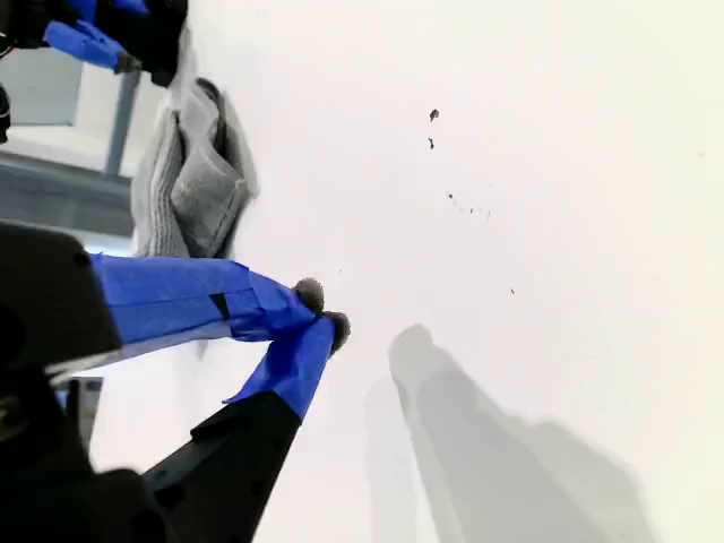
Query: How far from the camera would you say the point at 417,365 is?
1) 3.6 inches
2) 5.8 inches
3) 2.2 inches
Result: 2
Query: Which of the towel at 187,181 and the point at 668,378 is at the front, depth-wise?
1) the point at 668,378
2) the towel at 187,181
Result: 1
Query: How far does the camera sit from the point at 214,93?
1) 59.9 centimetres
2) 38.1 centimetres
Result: 2
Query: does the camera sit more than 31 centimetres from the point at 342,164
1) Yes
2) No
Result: 2
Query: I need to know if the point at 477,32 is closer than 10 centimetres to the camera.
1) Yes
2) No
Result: 2
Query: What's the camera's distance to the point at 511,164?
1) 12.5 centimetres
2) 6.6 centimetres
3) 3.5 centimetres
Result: 1
